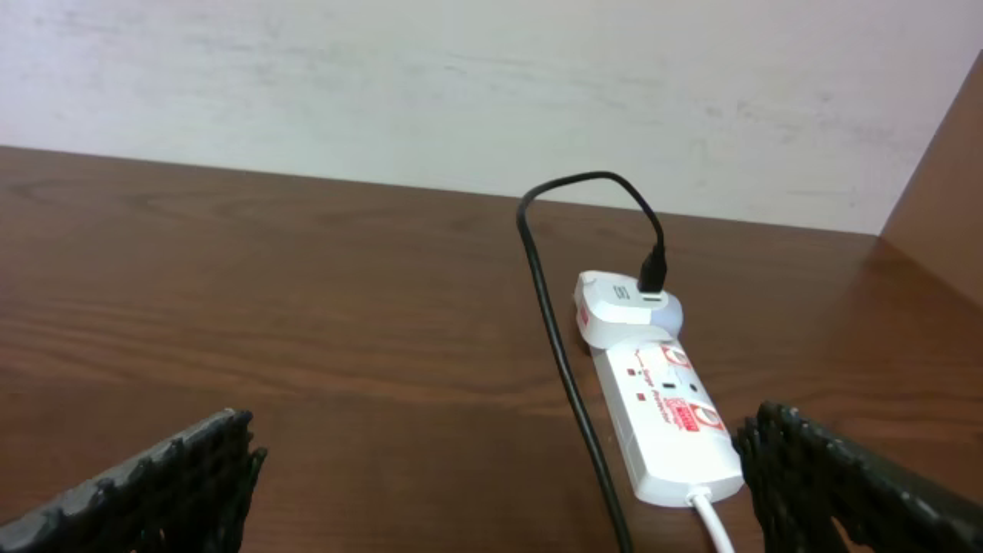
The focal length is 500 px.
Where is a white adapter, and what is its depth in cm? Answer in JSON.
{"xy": [673, 438], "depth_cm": 27.5}
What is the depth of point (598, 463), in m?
0.281
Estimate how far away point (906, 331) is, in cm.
44.2
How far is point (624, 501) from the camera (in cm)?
26.7
